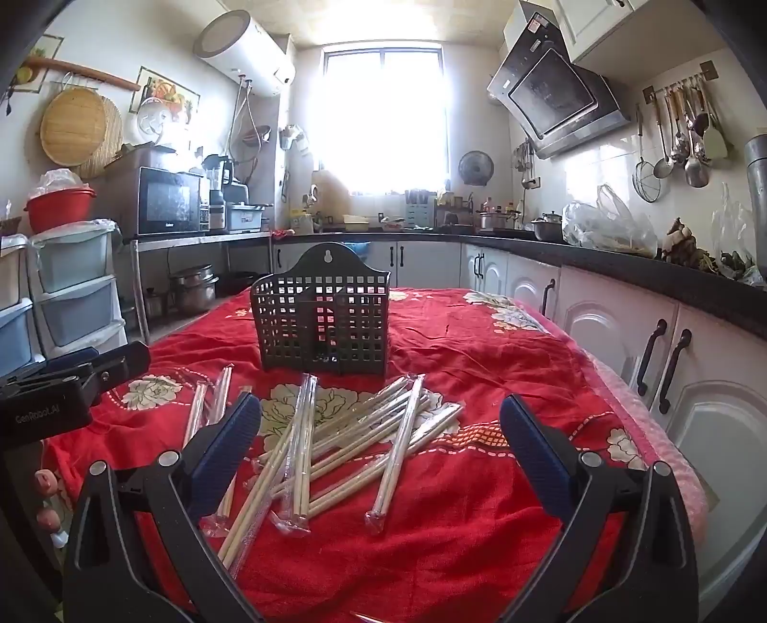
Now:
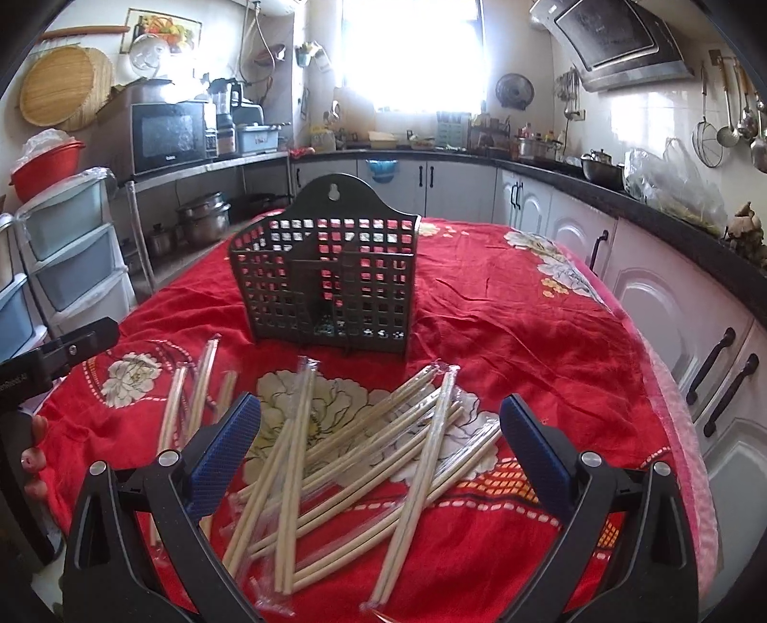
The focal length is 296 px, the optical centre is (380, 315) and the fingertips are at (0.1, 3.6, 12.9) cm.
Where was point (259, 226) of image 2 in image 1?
[269, 281]
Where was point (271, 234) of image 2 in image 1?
[279, 287]
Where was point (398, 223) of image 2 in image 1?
[375, 278]
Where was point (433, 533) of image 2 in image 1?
[415, 469]
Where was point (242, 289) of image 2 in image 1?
[258, 325]
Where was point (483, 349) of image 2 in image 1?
[444, 366]
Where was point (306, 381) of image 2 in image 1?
[310, 387]
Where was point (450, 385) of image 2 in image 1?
[418, 386]
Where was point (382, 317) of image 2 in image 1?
[365, 350]
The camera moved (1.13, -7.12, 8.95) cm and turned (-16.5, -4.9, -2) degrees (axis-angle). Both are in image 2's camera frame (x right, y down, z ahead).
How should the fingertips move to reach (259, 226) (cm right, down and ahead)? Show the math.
Same point in image 1: (269, 281)
Lens distortion: too large to triangulate
Depth by eye ≈ 29.3 cm
Right of the camera ≈ -13.3 cm
Down from the camera ≈ -9.8 cm
Offset = (right, down, depth) − fingertips = (-13.3, -9.8, 29.3) − (0.1, 3.6, 12.9) = (-13.4, -13.4, 16.4) cm
If I closed now, would that point be between the fingertips? no
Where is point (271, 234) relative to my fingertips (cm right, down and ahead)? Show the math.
Same point in image 1: (279, 287)
Lens distortion: too large to triangulate
Depth by eye ≈ 30.7 cm
Right of the camera ≈ -12.3 cm
Down from the camera ≈ -9.2 cm
Offset = (right, down, depth) − fingertips = (-12.3, -9.2, 30.7) − (0.1, 3.6, 12.9) = (-12.4, -12.8, 17.8) cm
If I closed now, would that point be between the fingertips? no
